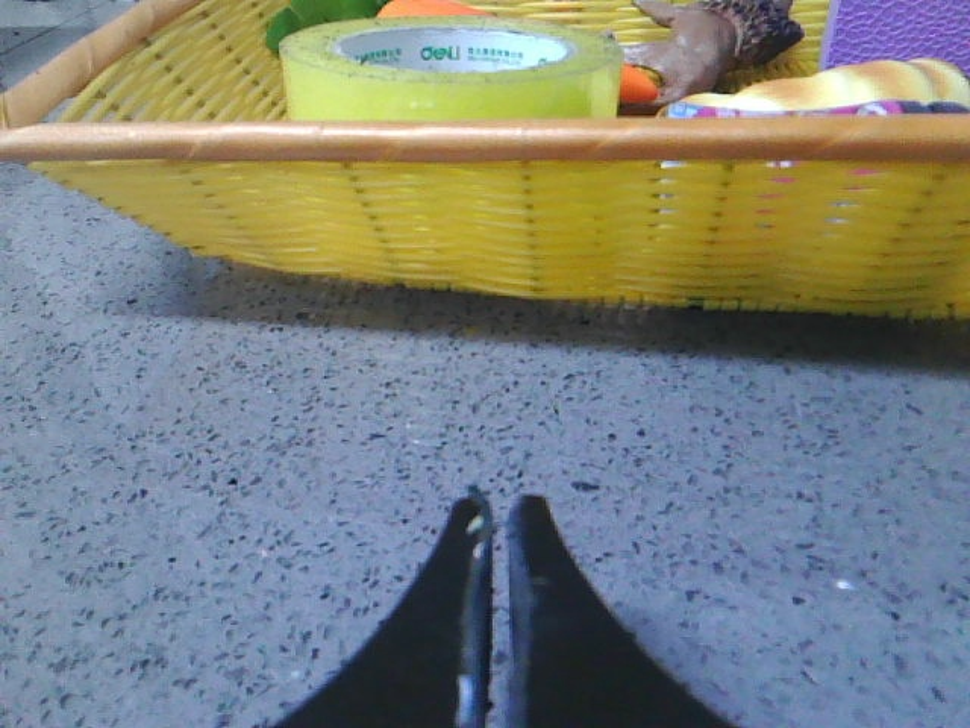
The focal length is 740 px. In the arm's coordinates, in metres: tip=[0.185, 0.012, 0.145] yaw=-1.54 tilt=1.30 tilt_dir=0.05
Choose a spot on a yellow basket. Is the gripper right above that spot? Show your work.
Yellow basket: at (500, 211)
Spot straight below the gripper: (512, 681)
Gap right in the picture ≈ 0.004 m
Gap up in the picture ≈ 0.096 m
Picture right, in the arm's axes = (cos(yaw), sin(yaw)) = (cos(-1.54), sin(-1.54)) = (0.031, -1.000)
Picture up, in the arm's axes = (-sin(yaw), cos(yaw)) = (1.000, 0.031)
Move = gap right × picture right + gap up × picture up = 0.004 × (0.031, -1.000) + 0.096 × (1.000, 0.031) = (0.096, -0.001) m
New position = tip + move = (0.185, 0.012) + (0.096, -0.001) = (0.281, 0.011) m
Distance to move = √(0.096² + (-0.001)²) = 0.096 m
Lined up (within 0.02 m)? 0.096 ≥ 0.02, so no
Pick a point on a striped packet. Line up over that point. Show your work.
Striped packet: at (819, 94)
Spot straight below the gripper: (512, 681)
Gap right in the picture ≈ 0.109 m
Gap up in the picture ≈ 0.166 m
Picture right, in the arm's axes = (cos(yaw), sin(yaw)) = (cos(-1.54), sin(-1.54)) = (0.031, -1.000)
Picture up, in the arm's axes = (-sin(yaw), cos(yaw)) = (1.000, 0.031)
Move = gap right × picture right + gap up × picture up = 0.109 × (0.031, -1.000) + 0.166 × (1.000, 0.031) = (0.169, -0.104) m
New position = tip + move = (0.185, 0.012) + (0.169, -0.104) = (0.354, -0.092) m
Distance to move = √(0.169² + (-0.104)²) = 0.198 m
Lined up to begin with (within 0.02 m)? 0.198 ≥ 0.02, so no
